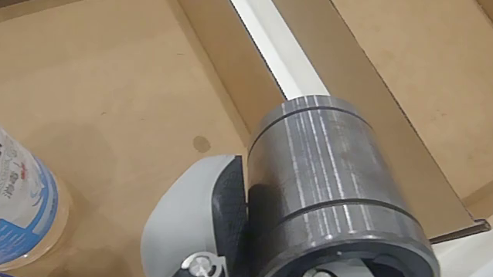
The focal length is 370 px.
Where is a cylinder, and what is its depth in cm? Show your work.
Pixel: (326, 197)
Endpoints: (250, 223), (405, 202)
Apparent size = sqrt((405 - 250)^2 + (223 - 202)^2) = 156 px
Real size: about 4.8 cm
Depth = focal length * real size / apparent size = 370 * 4.8 / 156 = 11.4 cm
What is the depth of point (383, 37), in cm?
31.7
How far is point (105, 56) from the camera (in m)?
0.26
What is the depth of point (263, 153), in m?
0.14
